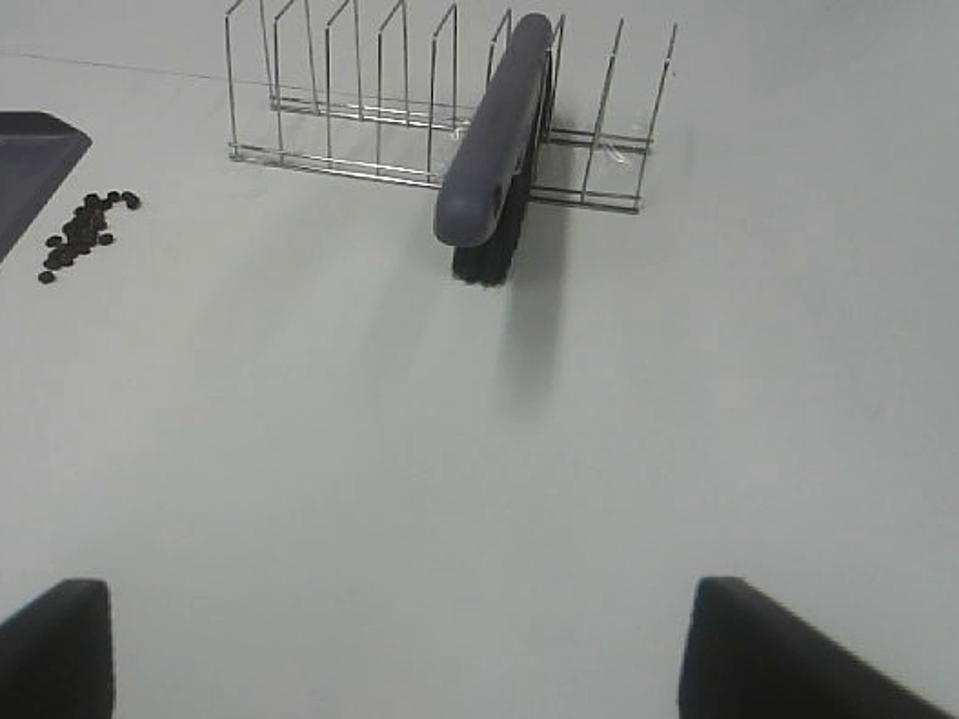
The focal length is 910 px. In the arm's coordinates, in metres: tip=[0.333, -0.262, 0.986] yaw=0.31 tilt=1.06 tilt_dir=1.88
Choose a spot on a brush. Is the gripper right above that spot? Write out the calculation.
Brush: pixel (499, 137)
Going straight down, the gripper lands: below the image
Offset right in the image ≈ 0.055 m
Offset up in the image ≈ 0.333 m
Image right, in the arm's axes = (cos(yaw), sin(yaw)) = (cos(0.31), sin(0.31)) = (0.952, 0.305)
Image up, in the arm's axes = (-sin(yaw), cos(yaw)) = (-0.305, 0.952)
Move = offset right · image right + offset up · image up = 0.055 · (0.952, 0.305) + 0.333 · (-0.305, 0.952) = (-0.049, 0.334) m
New position = tip + move = (0.333, -0.262) + (-0.049, 0.334) = (0.284, 0.072) m
Distance to move = √((-0.049)² + 0.334²) = 0.338 m
Lined up (within 0.02 m)? 0.338 ≥ 0.02, so no
